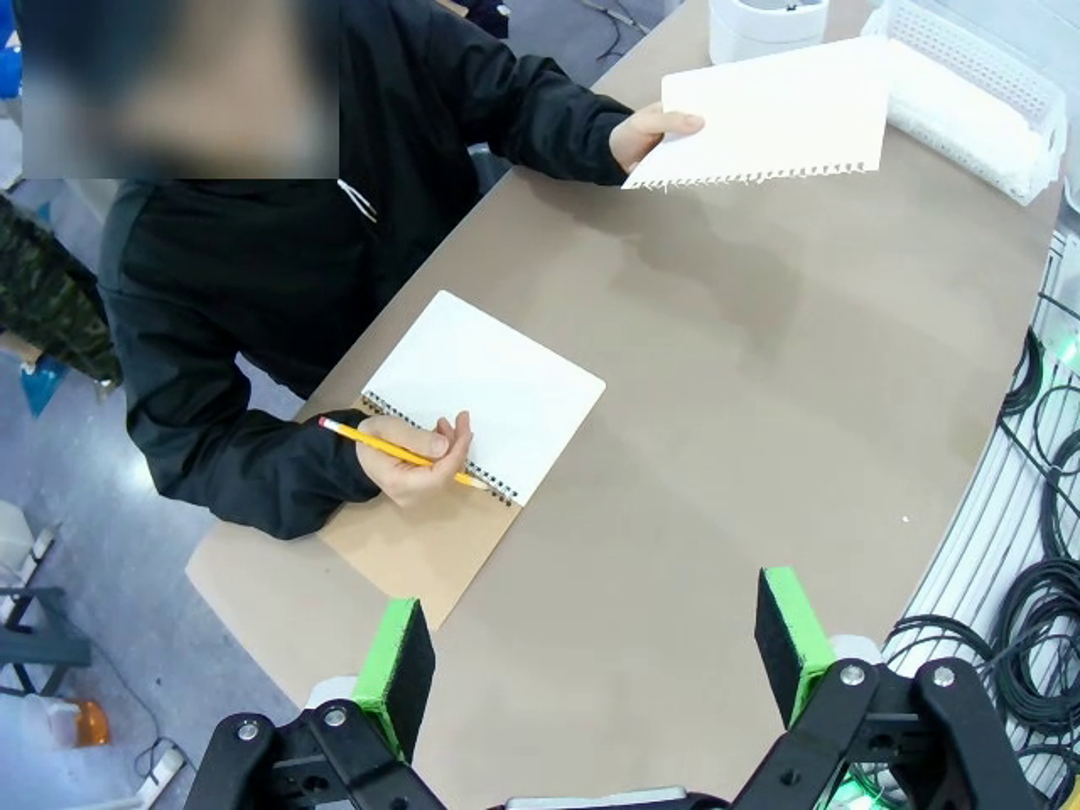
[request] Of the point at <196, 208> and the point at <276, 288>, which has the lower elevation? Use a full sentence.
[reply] Of the point at <196, 208> and the point at <276, 288>, the point at <276, 288> is lower.
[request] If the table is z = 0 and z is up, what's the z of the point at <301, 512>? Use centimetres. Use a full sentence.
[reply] Measured up from the table, the point at <301, 512> is at 3.5 centimetres.
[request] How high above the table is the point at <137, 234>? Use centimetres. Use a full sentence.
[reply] Measured up from the table, the point at <137, 234> is at 21.4 centimetres.
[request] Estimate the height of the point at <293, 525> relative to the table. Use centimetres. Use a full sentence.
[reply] Measured up from the table, the point at <293, 525> is at 2.9 centimetres.
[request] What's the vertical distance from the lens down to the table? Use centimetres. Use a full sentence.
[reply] The lens's height over the table is 54.1 centimetres.
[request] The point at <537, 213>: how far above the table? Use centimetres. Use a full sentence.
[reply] The point at <537, 213> is 0.0 centimetres above the table.
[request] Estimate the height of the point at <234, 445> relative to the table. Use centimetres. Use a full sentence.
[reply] Measured up from the table, the point at <234, 445> is at 6.3 centimetres.
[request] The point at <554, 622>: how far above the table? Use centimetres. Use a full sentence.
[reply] Measured up from the table, the point at <554, 622> is at 0.0 centimetres.
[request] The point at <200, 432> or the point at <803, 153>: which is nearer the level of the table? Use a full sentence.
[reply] Of the point at <200, 432> and the point at <803, 153>, the point at <200, 432> is lower.
